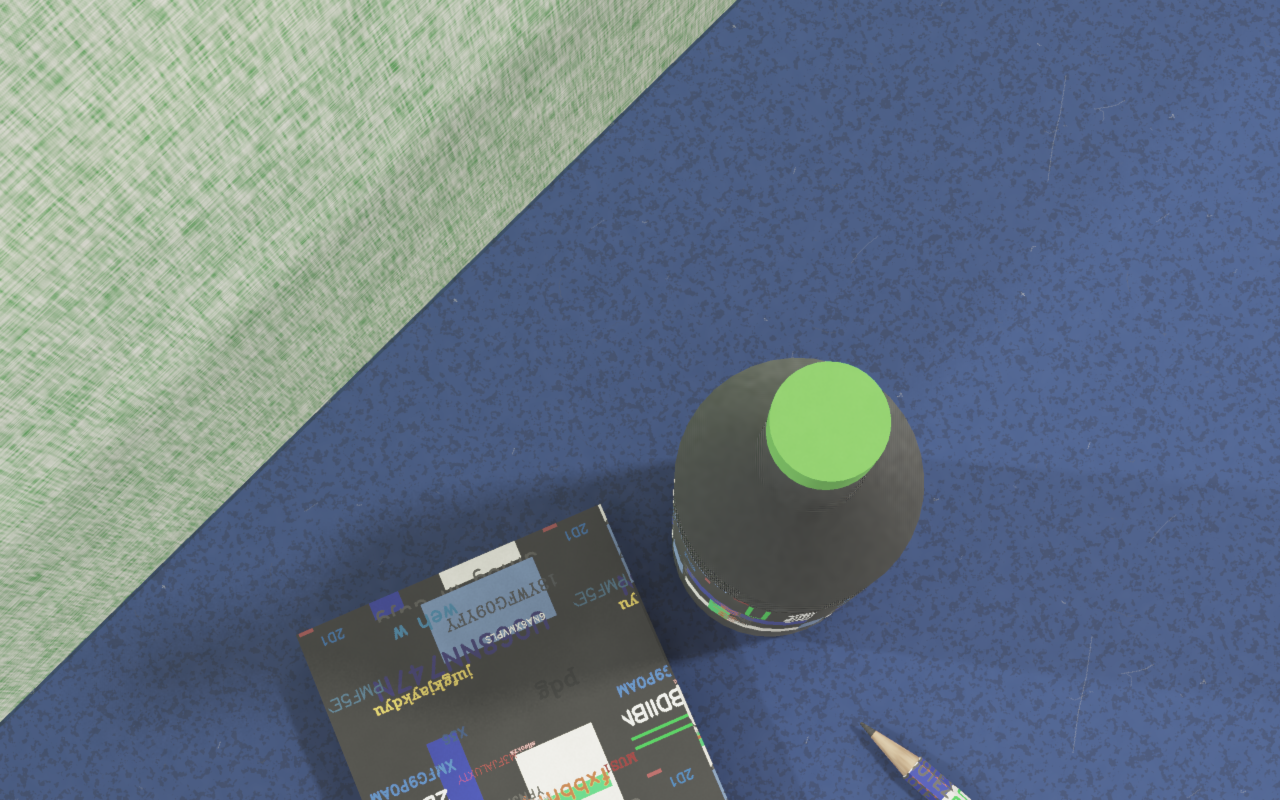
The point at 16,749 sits 0.777 meters from the camera.
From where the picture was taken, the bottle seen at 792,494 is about 0.528 meters away.
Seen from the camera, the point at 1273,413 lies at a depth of 0.793 meters.
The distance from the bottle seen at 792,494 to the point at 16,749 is 0.394 meters.
